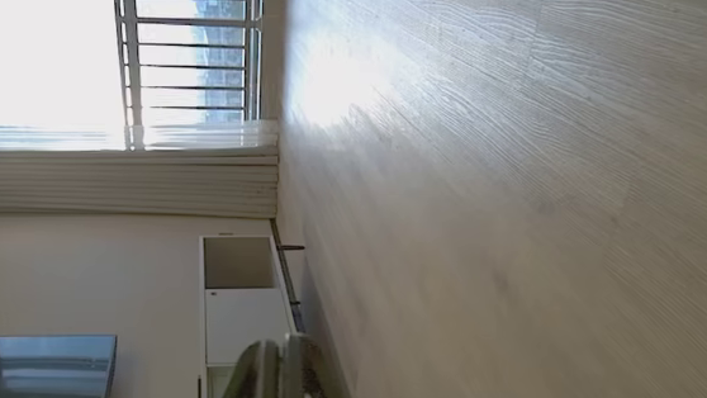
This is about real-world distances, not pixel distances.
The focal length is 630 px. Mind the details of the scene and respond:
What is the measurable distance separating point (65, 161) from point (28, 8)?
851 millimetres

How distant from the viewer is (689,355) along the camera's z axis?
2.172 feet

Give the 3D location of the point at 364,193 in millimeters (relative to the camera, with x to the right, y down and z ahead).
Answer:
(29, -13, 1878)

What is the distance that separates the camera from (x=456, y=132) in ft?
4.07

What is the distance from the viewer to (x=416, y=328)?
4.767 ft

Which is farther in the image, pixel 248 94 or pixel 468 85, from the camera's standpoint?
pixel 248 94

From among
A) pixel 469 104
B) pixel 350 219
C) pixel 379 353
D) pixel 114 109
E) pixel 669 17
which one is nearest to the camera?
pixel 669 17

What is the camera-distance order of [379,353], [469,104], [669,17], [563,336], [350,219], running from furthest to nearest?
[350,219], [379,353], [469,104], [563,336], [669,17]

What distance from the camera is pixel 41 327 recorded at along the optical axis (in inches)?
101.87

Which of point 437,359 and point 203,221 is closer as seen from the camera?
point 437,359

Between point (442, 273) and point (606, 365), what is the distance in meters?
0.53

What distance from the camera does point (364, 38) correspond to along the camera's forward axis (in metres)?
1.88

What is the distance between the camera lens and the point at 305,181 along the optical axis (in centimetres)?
282.4

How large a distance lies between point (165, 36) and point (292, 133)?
1035mm

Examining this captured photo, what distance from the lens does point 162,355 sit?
2.48 metres

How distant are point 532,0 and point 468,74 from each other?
0.23m

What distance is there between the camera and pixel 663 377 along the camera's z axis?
0.70 metres

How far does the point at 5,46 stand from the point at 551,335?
3.48m

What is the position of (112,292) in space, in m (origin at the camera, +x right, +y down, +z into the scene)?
(-1.153, 0.445, 2.882)

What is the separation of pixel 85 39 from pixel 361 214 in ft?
7.80

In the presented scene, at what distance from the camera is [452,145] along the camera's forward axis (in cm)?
125.2

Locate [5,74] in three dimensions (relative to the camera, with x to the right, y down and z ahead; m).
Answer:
(-1.973, -0.716, 3.435)

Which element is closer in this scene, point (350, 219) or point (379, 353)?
point (379, 353)
